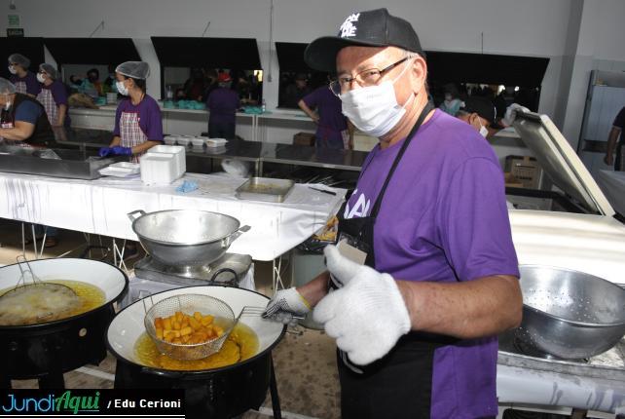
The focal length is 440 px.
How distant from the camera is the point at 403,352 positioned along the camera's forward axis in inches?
41.1

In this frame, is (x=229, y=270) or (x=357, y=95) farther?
(x=229, y=270)

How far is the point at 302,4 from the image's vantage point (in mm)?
7484

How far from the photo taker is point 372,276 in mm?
760

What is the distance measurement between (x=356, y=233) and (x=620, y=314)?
994mm

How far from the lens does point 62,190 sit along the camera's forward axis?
304cm

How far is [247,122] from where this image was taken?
837 cm

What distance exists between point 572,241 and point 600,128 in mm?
5456

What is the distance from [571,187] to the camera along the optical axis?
7.37ft

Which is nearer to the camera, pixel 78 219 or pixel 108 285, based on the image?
pixel 108 285

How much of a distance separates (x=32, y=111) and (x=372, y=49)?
149 inches

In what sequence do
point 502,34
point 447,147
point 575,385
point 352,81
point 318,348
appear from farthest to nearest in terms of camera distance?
1. point 502,34
2. point 318,348
3. point 575,385
4. point 352,81
5. point 447,147

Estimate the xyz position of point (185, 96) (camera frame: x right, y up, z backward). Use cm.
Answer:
(-240, 212, -841)

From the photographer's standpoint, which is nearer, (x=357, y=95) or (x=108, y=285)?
(x=357, y=95)

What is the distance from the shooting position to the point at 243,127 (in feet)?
27.6

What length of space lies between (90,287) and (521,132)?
2.08 m

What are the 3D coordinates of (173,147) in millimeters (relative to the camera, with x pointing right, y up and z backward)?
(-1014, 452, -3252)

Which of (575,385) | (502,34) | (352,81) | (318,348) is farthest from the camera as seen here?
(502,34)

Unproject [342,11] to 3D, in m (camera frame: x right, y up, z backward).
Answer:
(0.49, 3.27, -7.35)

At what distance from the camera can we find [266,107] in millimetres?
8078

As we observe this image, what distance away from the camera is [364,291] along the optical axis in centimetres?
75

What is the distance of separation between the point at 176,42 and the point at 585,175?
24.9 ft

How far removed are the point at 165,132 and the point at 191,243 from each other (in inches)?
290
